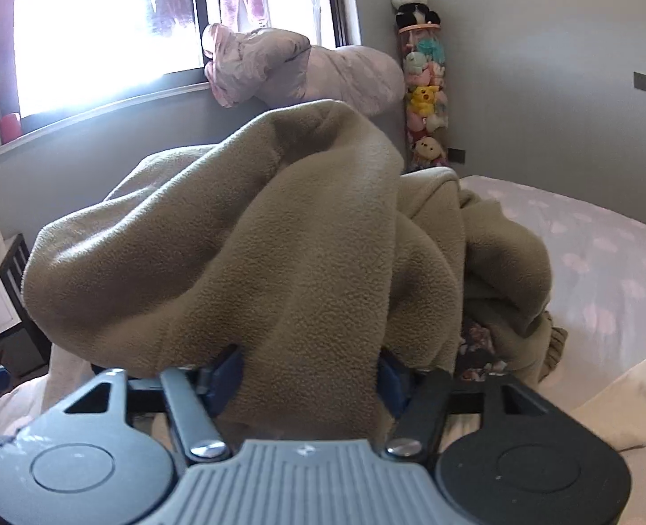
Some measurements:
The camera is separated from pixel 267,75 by 1.08 m.
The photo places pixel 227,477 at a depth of 0.05 m.
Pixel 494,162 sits 1.79 m from the camera.
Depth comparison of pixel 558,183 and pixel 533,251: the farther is pixel 558,183.
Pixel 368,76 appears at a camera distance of 1.50 m.
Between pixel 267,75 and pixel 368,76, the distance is 0.66 m.
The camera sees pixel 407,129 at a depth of 1.96 m.
